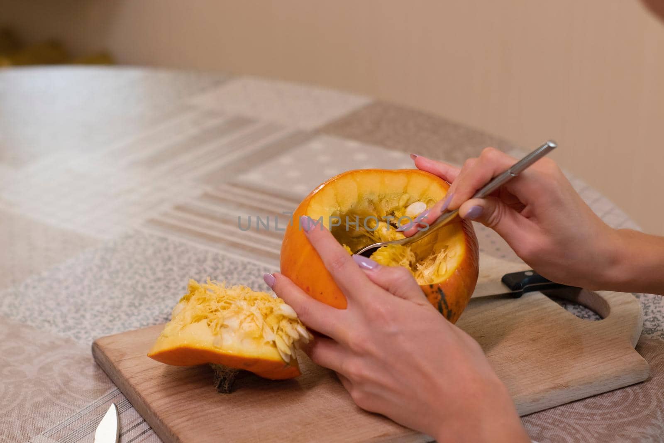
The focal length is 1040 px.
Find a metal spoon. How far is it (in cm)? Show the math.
Location: (478, 194)
Opposite edges: (364, 255), (556, 144)
Span in pixels = √((556 − 364)² + (255 − 144)²) = 222 px
Real span ≈ 15.7 cm
Depth = focal length × real span ÷ span in pixels = 1040 × 15.7 ÷ 222 = 73.5 cm
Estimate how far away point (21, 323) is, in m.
0.865
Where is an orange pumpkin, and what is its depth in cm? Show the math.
Location: (378, 221)
Opposite edges: (293, 217), (477, 255)
Span in pixels = √((477 − 293)² + (255 − 217)²) = 188 px
Real span ≈ 14.1 cm
Depth = focal length × real span ÷ span in pixels = 1040 × 14.1 ÷ 188 = 78.0 cm
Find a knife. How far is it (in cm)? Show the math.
Location: (516, 285)
Opposite edges: (474, 290), (574, 286)
Span in pixels = √((574 − 474)² + (290 − 286)²) = 100 px
Real span ≈ 8.2 cm
Depth = focal length × real span ÷ span in pixels = 1040 × 8.2 ÷ 100 = 85.3 cm
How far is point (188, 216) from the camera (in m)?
1.049
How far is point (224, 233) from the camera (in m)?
1.007
